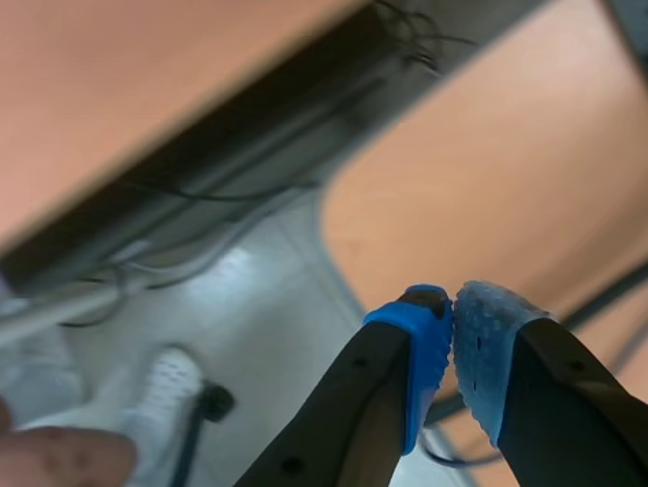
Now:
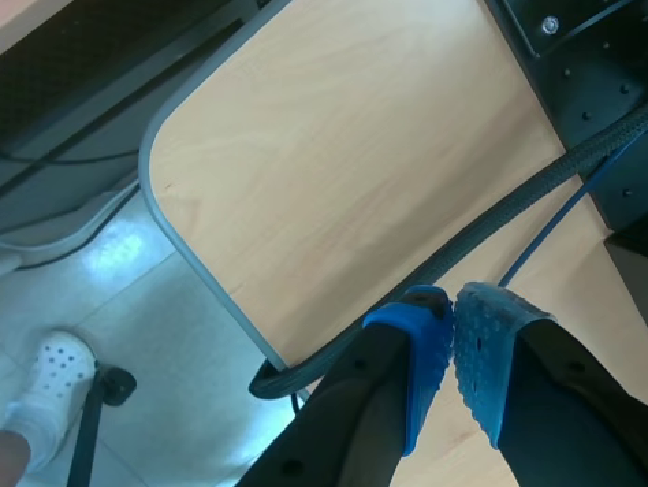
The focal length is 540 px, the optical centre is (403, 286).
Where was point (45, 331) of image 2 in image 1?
[162, 347]
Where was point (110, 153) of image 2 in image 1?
[248, 191]
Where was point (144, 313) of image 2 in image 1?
[249, 338]
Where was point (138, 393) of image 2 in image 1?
[236, 412]
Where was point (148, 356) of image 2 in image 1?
[249, 378]
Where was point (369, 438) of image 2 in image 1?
on the gripper
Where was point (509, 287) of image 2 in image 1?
[644, 344]
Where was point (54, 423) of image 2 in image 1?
[160, 433]
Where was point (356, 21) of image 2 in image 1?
[518, 89]
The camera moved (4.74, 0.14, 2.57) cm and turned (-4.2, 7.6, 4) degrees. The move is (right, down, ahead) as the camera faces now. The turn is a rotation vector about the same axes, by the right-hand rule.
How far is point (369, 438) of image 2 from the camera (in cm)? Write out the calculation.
In image 1: it moves with the camera, so can't triangulate
Depth by eye: about 8.1 cm
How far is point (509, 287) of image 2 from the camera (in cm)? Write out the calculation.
In image 1: (644, 344)
Lens distortion: small
With the camera's turn undone = (644, 344) rotated by (4.2, -7.6, -4) degrees = (564, 289)
Parallax in x = 564 - 509 = 55 px
Pixels from centre = 564 - 403 = 161 px
Depth = (focal length * move right - pixels from centre * move ahead) / parallax = (540 * 4.74 - 161 * 2.57) / 55 = (2559.6 - 413.77) / 55 = 2145.83 / 55 = 39.0 cm
